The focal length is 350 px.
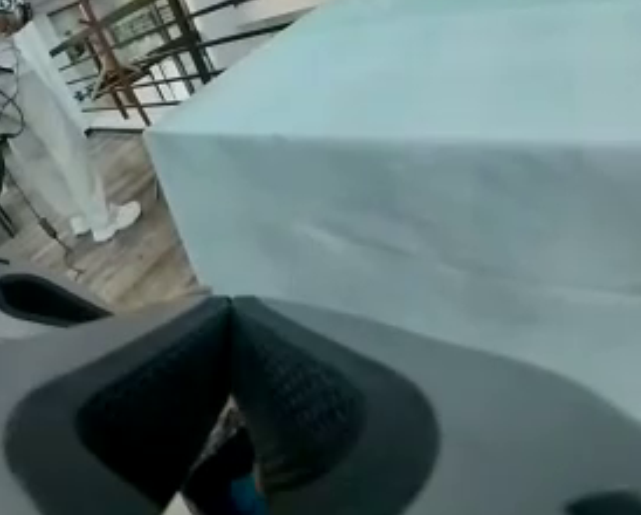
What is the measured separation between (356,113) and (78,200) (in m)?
1.770

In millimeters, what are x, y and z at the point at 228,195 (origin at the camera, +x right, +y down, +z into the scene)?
(-85, -55, 321)

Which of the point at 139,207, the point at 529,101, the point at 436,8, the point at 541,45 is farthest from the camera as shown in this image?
the point at 139,207

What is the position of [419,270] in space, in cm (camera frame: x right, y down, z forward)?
(7.3, 1.1, 27.7)

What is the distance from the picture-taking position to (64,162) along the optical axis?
1.371 metres

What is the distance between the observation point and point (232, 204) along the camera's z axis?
1.081 ft

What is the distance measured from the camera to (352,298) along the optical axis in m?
0.351

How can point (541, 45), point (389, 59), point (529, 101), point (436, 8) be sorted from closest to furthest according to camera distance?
1. point (529, 101)
2. point (541, 45)
3. point (389, 59)
4. point (436, 8)

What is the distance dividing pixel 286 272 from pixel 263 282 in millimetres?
53

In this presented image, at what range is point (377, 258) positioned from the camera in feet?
0.952

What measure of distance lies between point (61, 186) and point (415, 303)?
1.844m

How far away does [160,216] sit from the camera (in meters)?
1.670

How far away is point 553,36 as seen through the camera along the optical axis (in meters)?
0.223

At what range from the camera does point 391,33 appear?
319 millimetres

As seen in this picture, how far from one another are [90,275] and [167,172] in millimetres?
1504

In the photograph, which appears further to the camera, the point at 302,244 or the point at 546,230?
the point at 302,244

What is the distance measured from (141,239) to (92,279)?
303 mm

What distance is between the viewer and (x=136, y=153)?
2.287m

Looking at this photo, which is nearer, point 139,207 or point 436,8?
point 436,8

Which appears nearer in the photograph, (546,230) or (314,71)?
(546,230)

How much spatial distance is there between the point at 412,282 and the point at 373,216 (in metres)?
0.069

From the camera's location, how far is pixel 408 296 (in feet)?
1.017

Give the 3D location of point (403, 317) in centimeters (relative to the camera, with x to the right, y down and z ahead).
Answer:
(7.3, 5.4, 33.7)
